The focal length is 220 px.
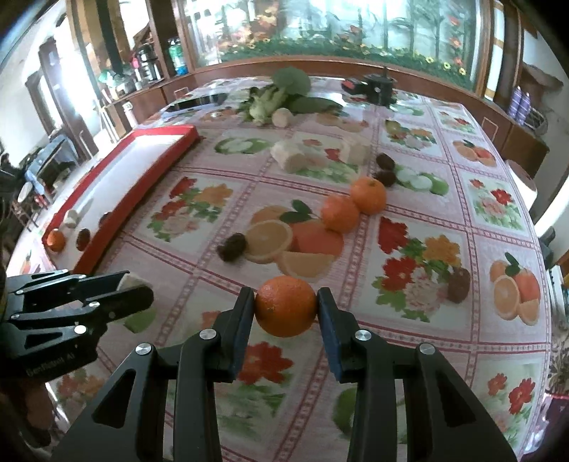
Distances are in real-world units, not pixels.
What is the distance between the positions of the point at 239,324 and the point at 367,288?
4.29 inches

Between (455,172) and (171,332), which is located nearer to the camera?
(171,332)

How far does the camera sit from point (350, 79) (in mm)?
392

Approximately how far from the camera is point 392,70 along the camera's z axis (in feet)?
2.533

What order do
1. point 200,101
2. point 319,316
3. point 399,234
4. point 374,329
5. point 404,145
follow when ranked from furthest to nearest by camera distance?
point 200,101, point 404,145, point 399,234, point 374,329, point 319,316

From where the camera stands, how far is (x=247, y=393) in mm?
119

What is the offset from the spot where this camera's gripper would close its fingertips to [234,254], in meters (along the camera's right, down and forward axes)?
(-0.040, -0.022, 0.045)

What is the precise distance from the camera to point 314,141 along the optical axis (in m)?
0.279

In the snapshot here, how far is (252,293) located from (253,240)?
8.3 cm

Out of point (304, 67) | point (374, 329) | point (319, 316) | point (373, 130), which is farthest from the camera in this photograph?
point (304, 67)

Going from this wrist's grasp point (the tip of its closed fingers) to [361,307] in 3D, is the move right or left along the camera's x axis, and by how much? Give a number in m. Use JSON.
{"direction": "right", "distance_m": 0.057}

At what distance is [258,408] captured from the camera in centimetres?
11.2

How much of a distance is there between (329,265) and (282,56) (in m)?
1.292

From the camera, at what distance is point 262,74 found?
40.24 inches

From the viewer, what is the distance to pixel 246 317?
9.5cm

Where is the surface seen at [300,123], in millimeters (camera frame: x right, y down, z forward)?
(28, -179, 313)

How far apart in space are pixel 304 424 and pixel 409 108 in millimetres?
529

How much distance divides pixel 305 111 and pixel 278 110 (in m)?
0.070

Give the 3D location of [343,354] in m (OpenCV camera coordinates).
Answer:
(0.022, 0.043, 0.070)

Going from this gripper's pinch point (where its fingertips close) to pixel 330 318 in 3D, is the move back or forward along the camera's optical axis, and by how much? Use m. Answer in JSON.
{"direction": "back", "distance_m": 0.039}

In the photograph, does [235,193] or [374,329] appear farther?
[235,193]

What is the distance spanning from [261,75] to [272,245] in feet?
4.207

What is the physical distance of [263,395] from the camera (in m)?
0.118

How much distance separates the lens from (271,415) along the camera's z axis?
0.357ft

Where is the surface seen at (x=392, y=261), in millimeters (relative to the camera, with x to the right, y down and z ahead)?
(92, 20, 167)

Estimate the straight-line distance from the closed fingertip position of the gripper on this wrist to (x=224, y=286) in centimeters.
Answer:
6.3
